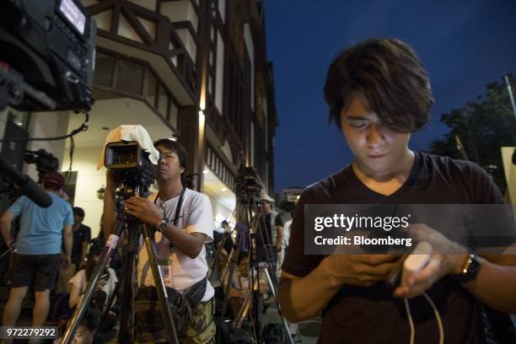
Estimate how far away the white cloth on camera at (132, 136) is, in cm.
161.9
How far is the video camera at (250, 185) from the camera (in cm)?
310.4
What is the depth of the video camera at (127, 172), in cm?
159.1
